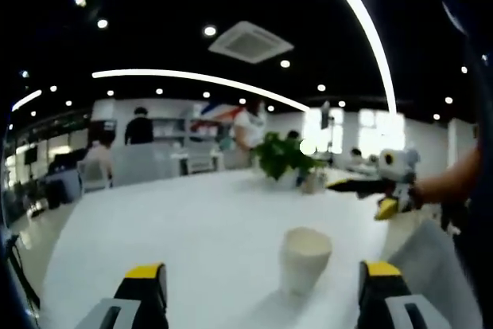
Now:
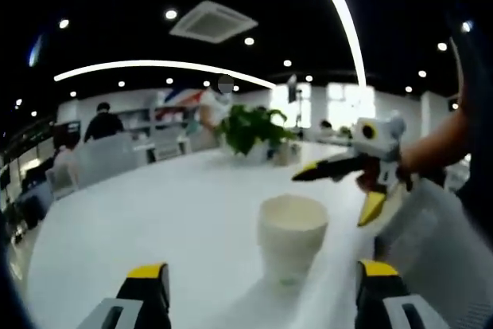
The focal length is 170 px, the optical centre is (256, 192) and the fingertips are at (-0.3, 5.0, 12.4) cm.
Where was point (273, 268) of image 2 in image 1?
[288, 281]
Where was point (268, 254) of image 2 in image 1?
[286, 270]
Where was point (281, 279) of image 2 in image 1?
[292, 291]
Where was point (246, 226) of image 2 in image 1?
[270, 247]
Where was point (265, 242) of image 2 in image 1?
[284, 261]
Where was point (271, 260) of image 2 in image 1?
[287, 275]
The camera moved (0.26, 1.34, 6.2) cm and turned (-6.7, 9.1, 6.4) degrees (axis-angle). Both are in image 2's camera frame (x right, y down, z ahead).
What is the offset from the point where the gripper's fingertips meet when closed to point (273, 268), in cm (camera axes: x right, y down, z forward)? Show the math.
Match in image 1: (288, 281)
Lens distortion: too large to triangulate
Depth by eye ≈ 17.9 cm
Right of the camera ≈ 1.9 cm
Down from the camera ≈ 8.5 cm
Offset = (right, down, depth) - fingertips = (1.9, 8.5, 17.9) - (-0.3, 5.0, 12.4) = (2.2, 3.5, 5.5) cm
Is that point where the fingertips would close? no
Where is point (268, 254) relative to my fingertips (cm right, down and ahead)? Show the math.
Match in image 1: (286, 270)
Lens distortion: too large to triangulate
Depth by eye ≈ 16.8 cm
Right of the camera ≈ 1.2 cm
Down from the camera ≈ 6.4 cm
Offset = (right, down, depth) - fingertips = (1.2, 6.4, 16.8) - (-0.3, 5.0, 12.4) = (1.5, 1.4, 4.4) cm
Is that point where the fingertips would close? no
